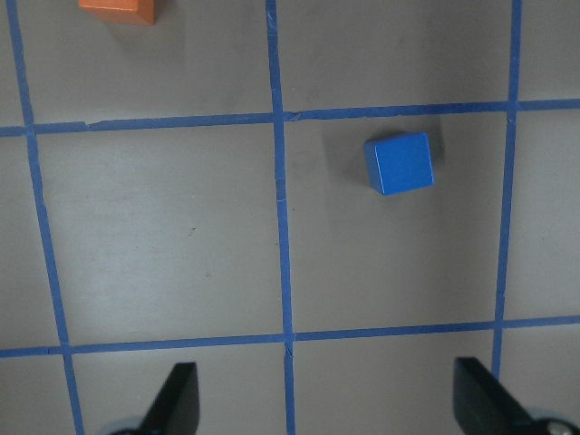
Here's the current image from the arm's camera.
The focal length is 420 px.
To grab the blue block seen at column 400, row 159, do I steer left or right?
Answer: right
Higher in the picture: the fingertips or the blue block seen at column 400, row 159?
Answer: the blue block seen at column 400, row 159
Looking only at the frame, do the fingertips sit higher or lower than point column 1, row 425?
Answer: higher
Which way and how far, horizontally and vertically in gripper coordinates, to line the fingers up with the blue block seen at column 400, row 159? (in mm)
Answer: right by 86, then up by 86
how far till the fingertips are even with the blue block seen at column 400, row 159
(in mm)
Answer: 235
